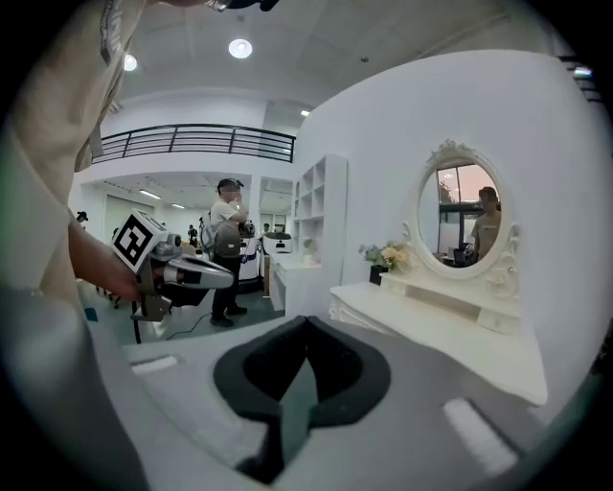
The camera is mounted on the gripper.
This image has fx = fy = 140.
quick q: the point at (300, 288) under 0.7 metres from the cam? True or false?
false
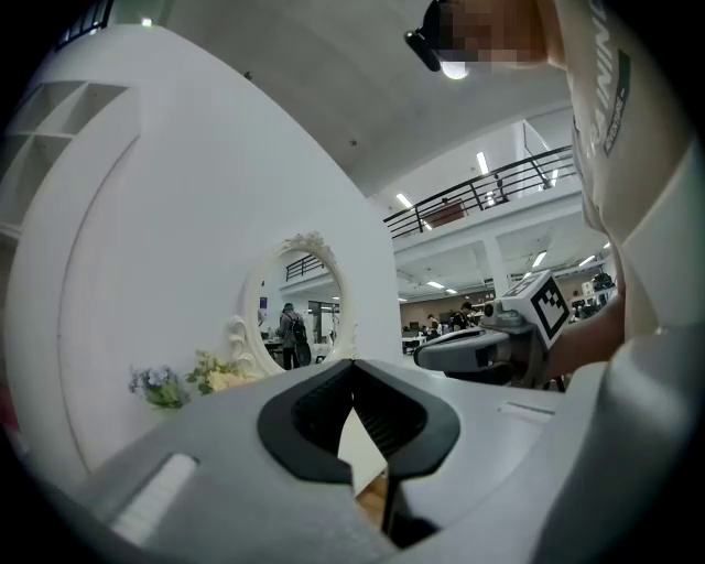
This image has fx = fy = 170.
quick q: the point at (433, 186) under 3 metres from the cam? True or false?
false
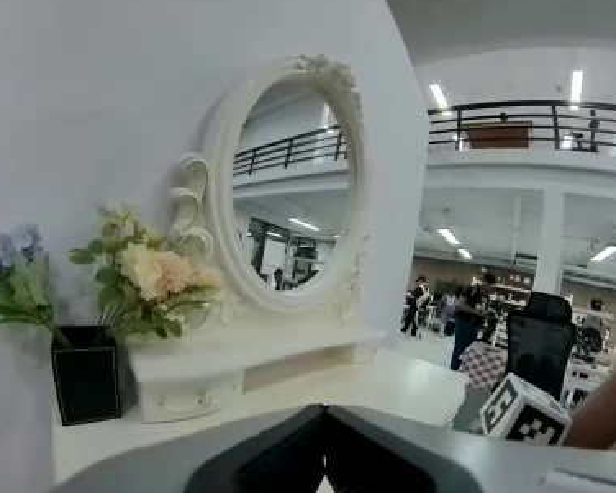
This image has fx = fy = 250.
quick q: the point at (289, 63) under 0.91 metres from the cam? True or false?
true
